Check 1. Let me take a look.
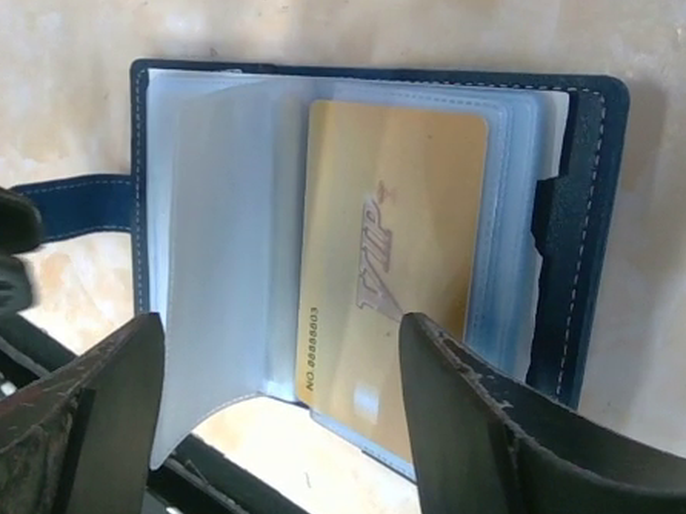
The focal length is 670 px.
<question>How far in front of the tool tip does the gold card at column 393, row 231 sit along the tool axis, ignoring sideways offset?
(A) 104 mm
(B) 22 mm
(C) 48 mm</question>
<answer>(B) 22 mm</answer>
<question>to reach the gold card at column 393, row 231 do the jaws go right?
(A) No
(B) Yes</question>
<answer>(B) Yes</answer>
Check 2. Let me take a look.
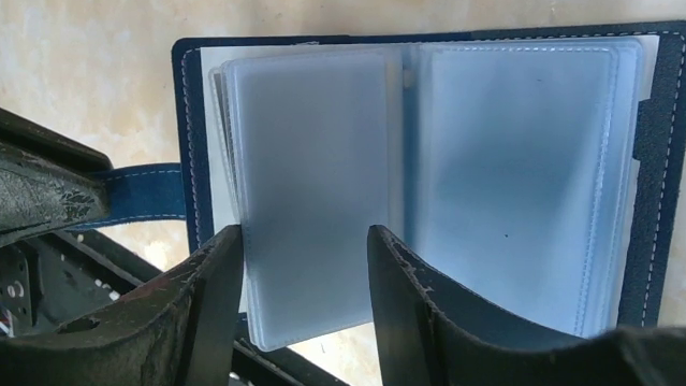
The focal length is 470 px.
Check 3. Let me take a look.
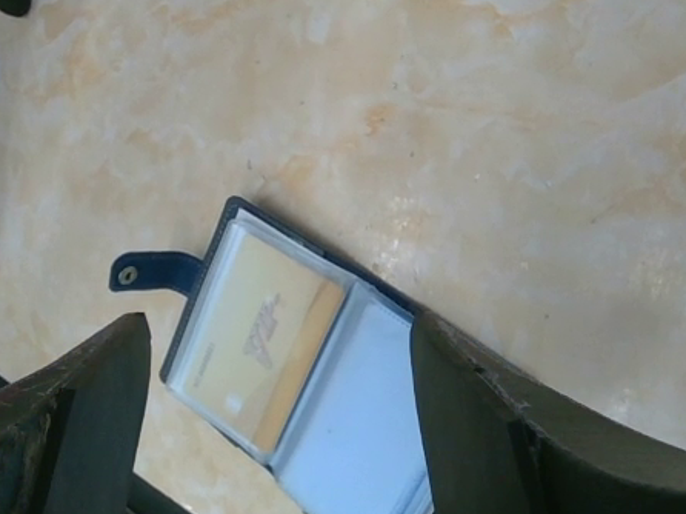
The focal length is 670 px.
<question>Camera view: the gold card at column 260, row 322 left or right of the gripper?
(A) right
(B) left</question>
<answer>(B) left</answer>
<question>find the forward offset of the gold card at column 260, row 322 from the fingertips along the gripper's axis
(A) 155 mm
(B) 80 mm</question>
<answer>(B) 80 mm</answer>
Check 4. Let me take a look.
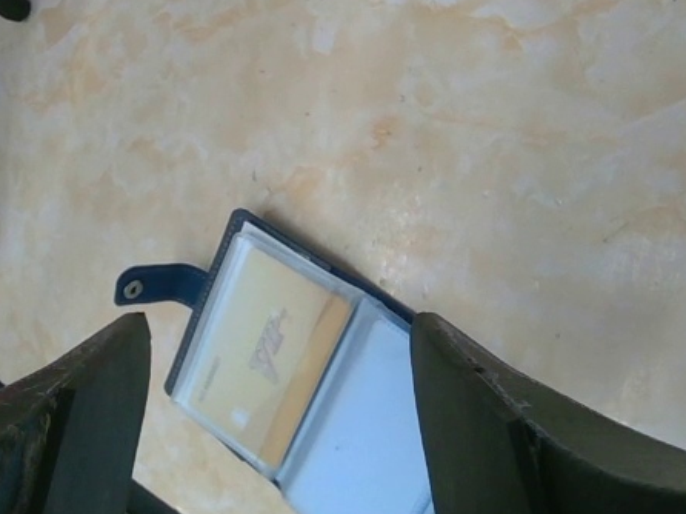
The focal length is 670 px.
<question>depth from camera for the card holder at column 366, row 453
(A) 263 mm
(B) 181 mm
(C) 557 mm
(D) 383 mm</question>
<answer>(A) 263 mm</answer>
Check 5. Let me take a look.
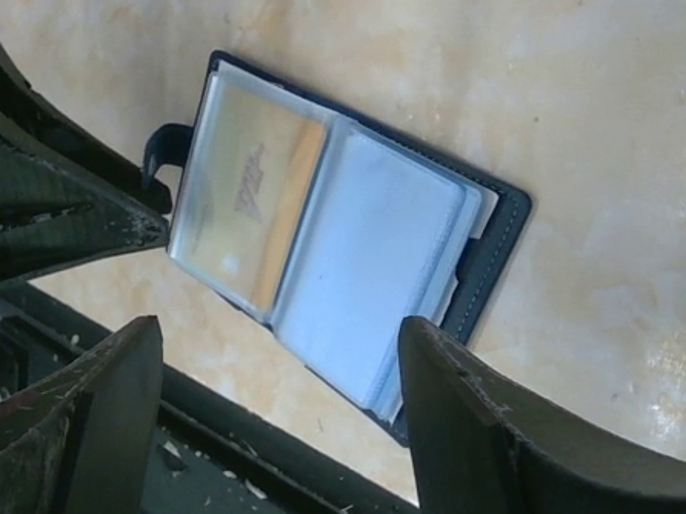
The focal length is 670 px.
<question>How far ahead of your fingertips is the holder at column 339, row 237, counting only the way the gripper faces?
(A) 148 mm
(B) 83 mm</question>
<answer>(B) 83 mm</answer>
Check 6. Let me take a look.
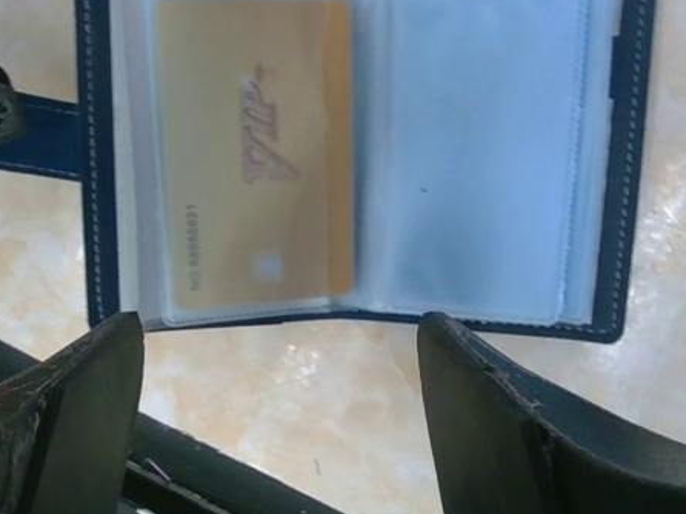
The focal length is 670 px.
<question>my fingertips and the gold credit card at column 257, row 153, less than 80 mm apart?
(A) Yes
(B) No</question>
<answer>(A) Yes</answer>
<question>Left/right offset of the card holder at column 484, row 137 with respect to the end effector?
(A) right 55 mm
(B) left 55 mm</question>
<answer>(A) right 55 mm</answer>
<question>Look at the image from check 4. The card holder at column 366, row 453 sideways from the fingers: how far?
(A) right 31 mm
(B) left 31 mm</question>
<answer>(A) right 31 mm</answer>
